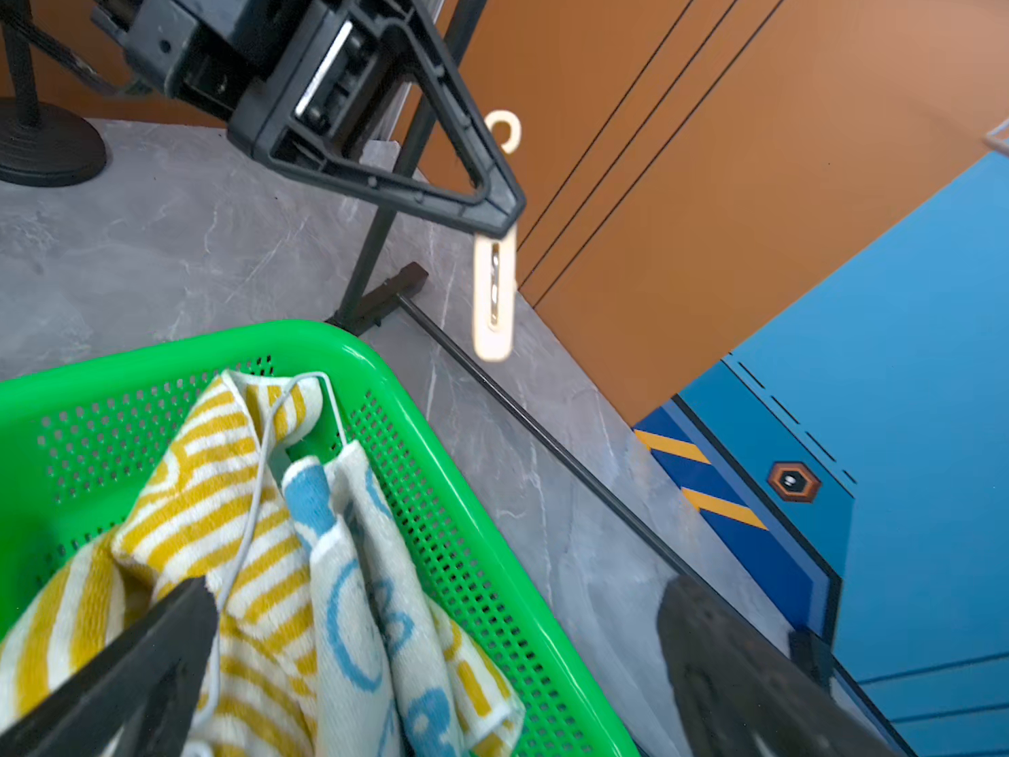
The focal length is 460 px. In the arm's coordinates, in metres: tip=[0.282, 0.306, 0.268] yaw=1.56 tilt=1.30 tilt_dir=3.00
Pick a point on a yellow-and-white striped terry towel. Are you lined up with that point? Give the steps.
Yellow-and-white striped terry towel: at (489, 704)
Going straight down, the gripper lands at: (288, 726)
Error right in the image ≈ 0.118 m
Error up in the image ≈ 0.022 m
Image right, in the arm's axes = (cos(yaw), sin(yaw)) = (cos(1.56), sin(1.56)) = (0.011, 1.000)
Image up, in the arm's axes = (-sin(yaw), cos(yaw)) = (-1.000, 0.011)
Move = error right × image right + error up × image up = 0.118 × (0.011, 1.000) + 0.022 × (-1.000, 0.011) = (-0.021, 0.118) m
Goal = tip + move = (0.282, 0.306) + (-0.021, 0.118) = (0.261, 0.424) m
Distance to move = √((-0.021)² + 0.118²) = 0.120 m
Lined up (within 0.02 m)? 0.120 ≥ 0.02, so no
